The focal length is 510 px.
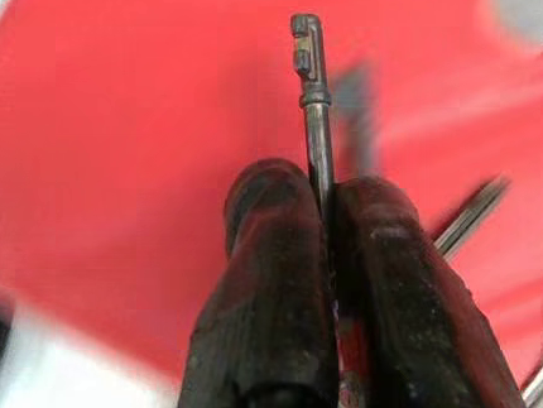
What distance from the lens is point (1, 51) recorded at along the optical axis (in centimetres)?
12.5

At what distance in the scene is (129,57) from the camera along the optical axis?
12.5 cm

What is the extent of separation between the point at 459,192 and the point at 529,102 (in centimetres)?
3.0

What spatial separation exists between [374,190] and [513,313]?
5.6 cm

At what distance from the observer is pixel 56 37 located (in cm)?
12.4

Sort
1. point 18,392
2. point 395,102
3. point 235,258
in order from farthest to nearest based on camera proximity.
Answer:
point 18,392 > point 395,102 > point 235,258

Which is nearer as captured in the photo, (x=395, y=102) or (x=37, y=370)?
(x=395, y=102)

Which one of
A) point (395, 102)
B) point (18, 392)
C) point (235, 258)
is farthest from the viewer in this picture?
point (18, 392)

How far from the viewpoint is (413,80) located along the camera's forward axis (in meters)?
0.122

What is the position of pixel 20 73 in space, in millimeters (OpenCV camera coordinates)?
(-60, -31, 123)

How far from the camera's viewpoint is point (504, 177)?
0.120m

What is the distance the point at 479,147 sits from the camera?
0.396 ft

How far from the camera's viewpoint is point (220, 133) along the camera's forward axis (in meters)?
0.122

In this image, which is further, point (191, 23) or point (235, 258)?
point (191, 23)

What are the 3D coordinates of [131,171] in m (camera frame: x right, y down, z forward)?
(-0.033, -0.008, 0.124)

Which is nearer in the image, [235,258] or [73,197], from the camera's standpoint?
[235,258]

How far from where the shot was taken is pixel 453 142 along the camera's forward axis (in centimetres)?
12.0

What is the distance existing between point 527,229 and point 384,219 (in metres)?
0.060

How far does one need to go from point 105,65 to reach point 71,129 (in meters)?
0.018

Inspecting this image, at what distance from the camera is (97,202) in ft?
0.406

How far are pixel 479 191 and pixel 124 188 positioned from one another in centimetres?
8.5

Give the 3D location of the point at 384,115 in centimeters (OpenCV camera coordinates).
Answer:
(2.7, -2.1, 12.1)

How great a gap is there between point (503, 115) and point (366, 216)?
0.068 meters
